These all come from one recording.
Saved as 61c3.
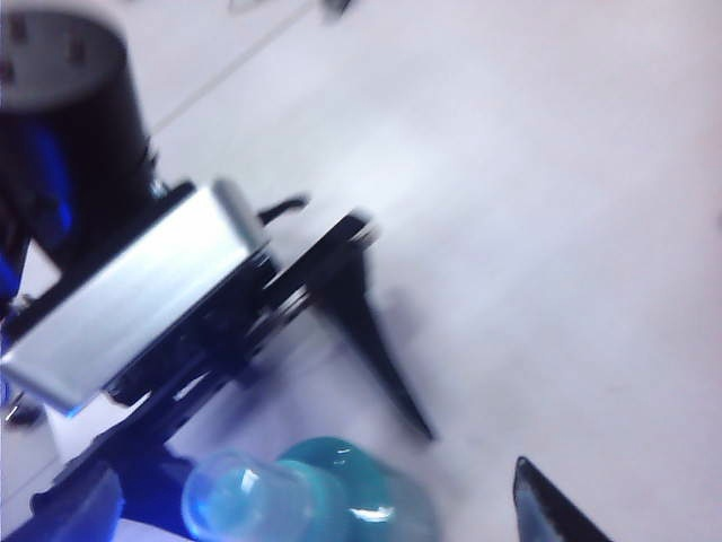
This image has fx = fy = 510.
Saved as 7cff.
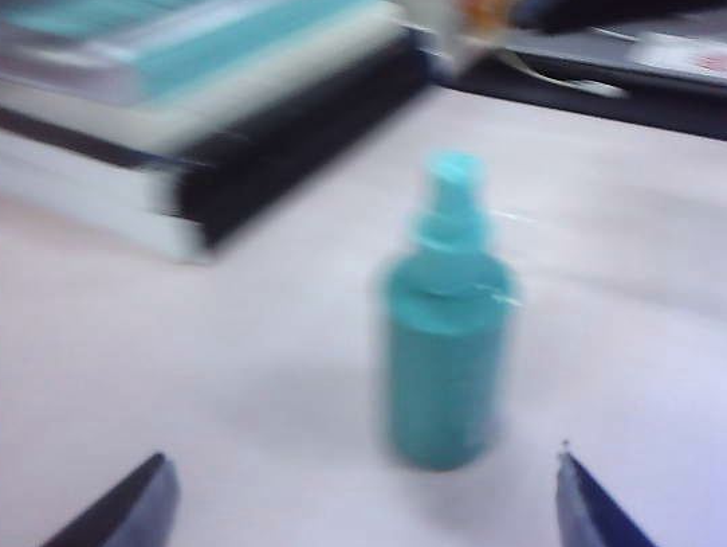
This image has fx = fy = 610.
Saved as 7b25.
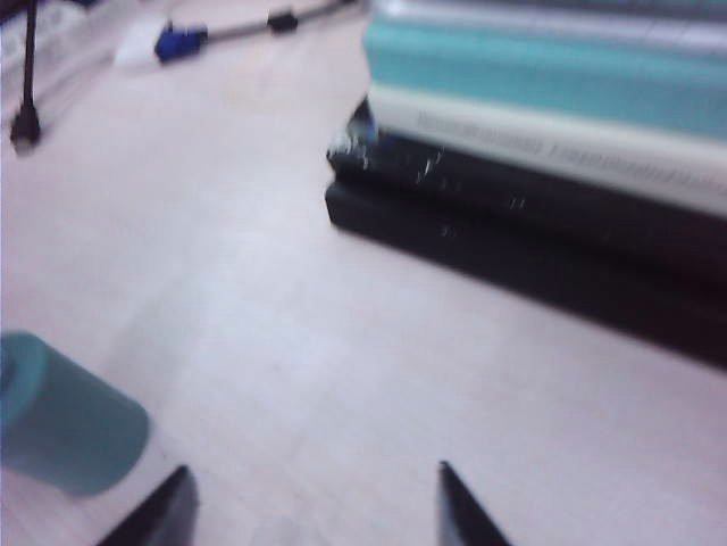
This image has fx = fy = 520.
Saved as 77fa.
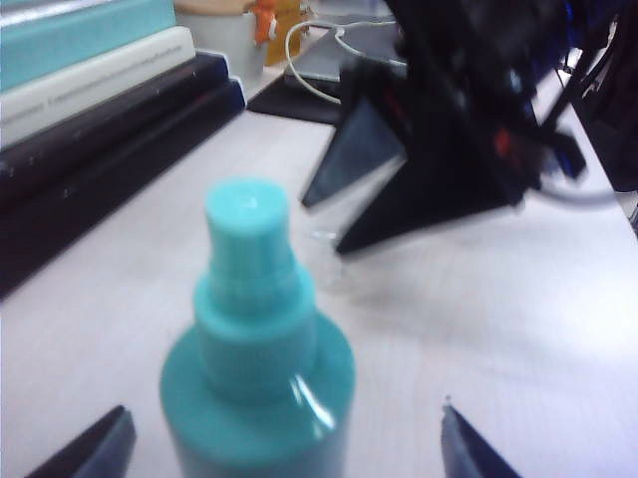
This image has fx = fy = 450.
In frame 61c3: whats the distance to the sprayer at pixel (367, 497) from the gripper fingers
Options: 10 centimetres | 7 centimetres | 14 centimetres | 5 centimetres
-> 7 centimetres
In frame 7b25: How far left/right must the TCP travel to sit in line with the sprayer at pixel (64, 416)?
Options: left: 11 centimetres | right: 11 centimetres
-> left: 11 centimetres
